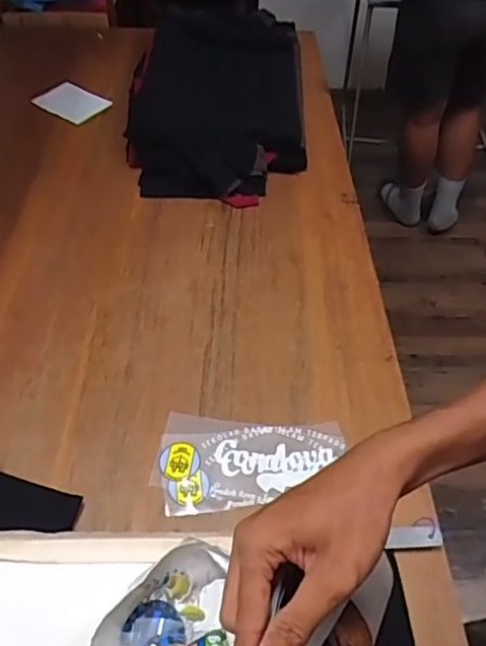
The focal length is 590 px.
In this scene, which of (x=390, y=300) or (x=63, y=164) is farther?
(x=390, y=300)

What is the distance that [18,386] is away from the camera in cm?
84.8

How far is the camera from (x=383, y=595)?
1.317ft

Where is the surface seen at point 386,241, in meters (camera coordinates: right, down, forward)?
(0.542, -0.308, 2.209)

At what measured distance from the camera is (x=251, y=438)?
2.661 feet

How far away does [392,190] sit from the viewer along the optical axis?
238.4 cm

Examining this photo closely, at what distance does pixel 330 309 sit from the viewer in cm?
95.8

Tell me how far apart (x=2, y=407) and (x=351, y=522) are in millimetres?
630

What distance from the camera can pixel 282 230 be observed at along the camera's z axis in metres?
1.078

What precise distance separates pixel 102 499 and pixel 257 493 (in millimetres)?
197

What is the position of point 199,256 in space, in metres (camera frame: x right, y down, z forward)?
(-0.076, -0.118, 1.022)

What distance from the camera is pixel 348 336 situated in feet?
3.024

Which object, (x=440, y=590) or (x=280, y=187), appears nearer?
(x=440, y=590)

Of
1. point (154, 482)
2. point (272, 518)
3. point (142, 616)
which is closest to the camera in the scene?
point (272, 518)

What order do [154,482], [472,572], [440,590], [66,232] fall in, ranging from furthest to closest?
[472,572], [66,232], [154,482], [440,590]

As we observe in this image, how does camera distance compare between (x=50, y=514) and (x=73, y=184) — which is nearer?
(x=50, y=514)

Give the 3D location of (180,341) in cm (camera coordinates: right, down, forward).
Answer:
(-9.8, 2.8, 91.2)

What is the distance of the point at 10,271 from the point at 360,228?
2.082 feet

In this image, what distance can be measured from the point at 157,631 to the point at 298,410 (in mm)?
410

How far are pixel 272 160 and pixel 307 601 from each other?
97.6 centimetres

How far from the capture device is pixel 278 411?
84.5cm

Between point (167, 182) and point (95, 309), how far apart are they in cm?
33.4

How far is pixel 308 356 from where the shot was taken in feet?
2.960
